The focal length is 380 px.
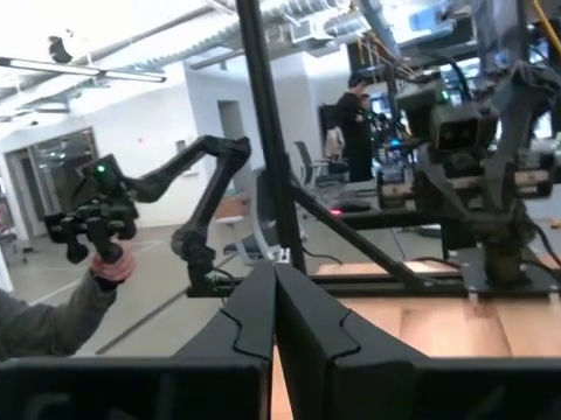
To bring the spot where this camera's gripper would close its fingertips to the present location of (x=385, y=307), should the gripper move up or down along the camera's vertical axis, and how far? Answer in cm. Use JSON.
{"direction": "down", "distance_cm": 15.4}

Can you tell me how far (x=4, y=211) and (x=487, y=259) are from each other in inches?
227.94

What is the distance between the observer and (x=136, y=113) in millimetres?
5248

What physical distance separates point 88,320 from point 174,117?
499.9cm

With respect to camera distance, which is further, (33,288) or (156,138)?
(156,138)

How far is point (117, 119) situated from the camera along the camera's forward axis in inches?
206.50

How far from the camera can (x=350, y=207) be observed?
1.217 meters

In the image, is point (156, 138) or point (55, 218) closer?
point (55, 218)

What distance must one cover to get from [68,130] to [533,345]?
231.60 inches

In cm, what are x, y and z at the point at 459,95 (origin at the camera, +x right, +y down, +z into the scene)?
(22.6, -14.6, 50.3)

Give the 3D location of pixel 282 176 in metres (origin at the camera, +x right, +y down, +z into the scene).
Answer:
(0.001, -0.064, 0.736)

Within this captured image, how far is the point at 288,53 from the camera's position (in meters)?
5.286

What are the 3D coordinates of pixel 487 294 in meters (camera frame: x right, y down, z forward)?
(0.344, 0.142, 0.666)

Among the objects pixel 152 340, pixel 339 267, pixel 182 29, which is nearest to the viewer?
pixel 339 267

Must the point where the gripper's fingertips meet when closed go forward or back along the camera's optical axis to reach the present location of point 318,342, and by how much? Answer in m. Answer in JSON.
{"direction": "back", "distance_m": 0.044}

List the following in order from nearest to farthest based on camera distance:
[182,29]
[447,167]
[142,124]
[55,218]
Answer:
[447,167] → [55,218] → [182,29] → [142,124]

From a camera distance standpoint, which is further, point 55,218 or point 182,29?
point 182,29

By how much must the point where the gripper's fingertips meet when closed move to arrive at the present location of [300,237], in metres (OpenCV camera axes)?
(0.040, 0.036, 0.667)

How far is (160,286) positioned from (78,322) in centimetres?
305.5

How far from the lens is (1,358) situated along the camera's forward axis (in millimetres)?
609

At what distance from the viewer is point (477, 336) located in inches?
22.31

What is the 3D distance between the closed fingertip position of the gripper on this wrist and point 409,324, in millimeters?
577

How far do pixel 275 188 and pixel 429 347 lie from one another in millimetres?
374

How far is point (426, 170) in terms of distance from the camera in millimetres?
454

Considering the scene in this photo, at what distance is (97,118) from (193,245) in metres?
5.185

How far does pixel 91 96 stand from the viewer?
517.0 centimetres

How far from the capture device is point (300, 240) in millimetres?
776
